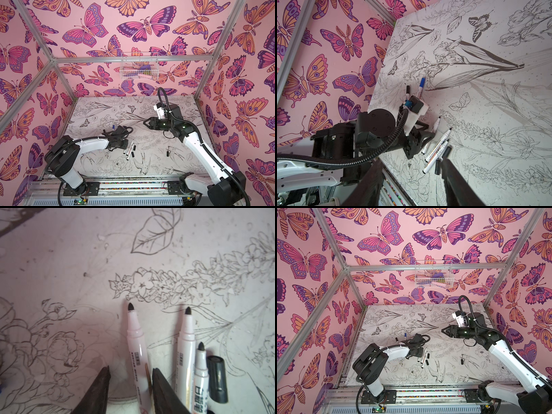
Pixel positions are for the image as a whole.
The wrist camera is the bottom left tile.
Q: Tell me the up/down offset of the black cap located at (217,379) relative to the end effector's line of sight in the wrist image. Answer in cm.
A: down by 0.8 centimetres
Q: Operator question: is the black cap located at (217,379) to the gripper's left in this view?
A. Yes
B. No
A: B. No
